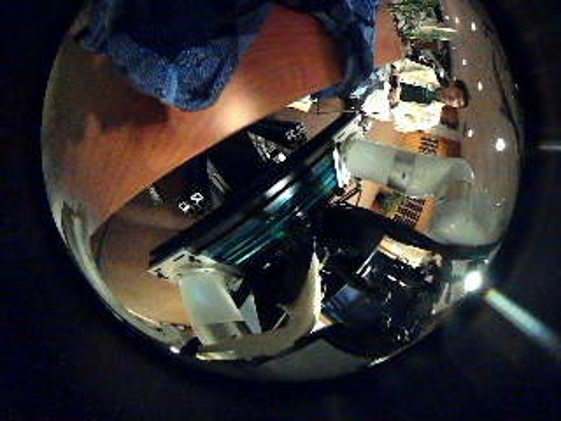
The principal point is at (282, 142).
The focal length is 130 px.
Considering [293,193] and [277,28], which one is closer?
[277,28]

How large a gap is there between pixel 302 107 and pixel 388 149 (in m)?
0.738

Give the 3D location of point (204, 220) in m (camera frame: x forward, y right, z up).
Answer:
(0.190, -0.138, -0.137)

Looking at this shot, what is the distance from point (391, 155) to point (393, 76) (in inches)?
27.93

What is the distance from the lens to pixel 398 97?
2.015ft

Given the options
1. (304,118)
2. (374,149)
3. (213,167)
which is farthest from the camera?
(304,118)

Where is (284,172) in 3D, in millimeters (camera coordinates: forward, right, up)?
(233, 4, -55)

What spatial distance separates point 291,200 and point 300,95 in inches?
7.91

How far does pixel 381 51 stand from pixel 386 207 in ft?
14.621

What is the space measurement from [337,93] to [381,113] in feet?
2.533

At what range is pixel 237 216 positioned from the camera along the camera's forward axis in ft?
0.625

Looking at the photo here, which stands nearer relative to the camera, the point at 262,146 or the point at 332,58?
the point at 332,58

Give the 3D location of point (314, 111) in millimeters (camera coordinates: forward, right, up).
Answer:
(1168, 291, 278)

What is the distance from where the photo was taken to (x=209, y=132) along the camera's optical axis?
0.099 metres

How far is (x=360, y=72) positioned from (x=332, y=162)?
19.7 cm

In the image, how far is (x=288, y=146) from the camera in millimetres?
289

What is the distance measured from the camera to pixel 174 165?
3.42 inches

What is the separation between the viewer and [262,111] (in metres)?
0.120

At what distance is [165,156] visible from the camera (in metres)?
0.082

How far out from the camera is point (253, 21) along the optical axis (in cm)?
9.1

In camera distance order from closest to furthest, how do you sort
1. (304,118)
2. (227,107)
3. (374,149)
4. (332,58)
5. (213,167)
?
(227,107), (332,58), (374,149), (213,167), (304,118)

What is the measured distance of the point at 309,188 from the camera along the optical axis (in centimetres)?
27.2

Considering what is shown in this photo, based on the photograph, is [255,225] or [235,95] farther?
[255,225]
